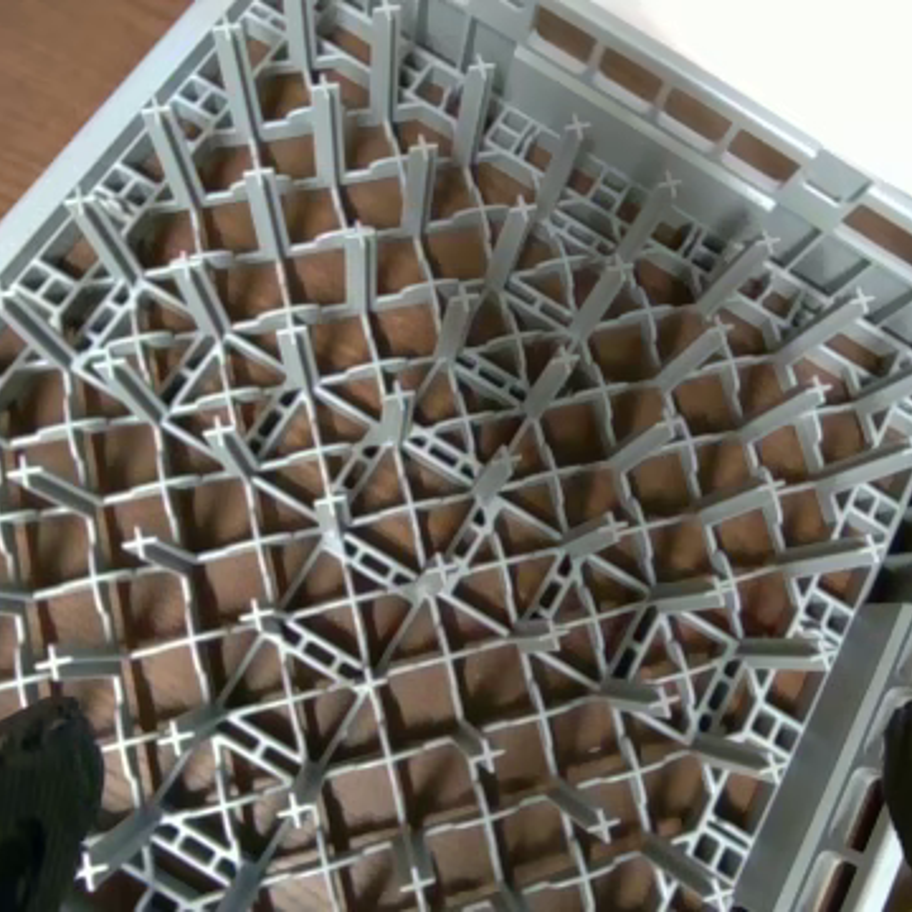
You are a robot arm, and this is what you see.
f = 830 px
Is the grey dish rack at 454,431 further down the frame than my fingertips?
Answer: No.
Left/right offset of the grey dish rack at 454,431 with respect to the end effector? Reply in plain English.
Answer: The lateral shift required before the jaws line up with the grey dish rack at 454,431 is 0.6 inches to the left.
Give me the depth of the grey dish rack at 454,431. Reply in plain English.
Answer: Looking through the camera, the grey dish rack at 454,431 is about 17.2 inches away.
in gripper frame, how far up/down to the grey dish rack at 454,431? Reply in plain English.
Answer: The up/down move of the end effector in its own frame that lines it up with the grey dish rack at 454,431 is 4.2 inches down.
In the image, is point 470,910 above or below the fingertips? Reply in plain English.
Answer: In the image, point 470,910 is below the fingertips.
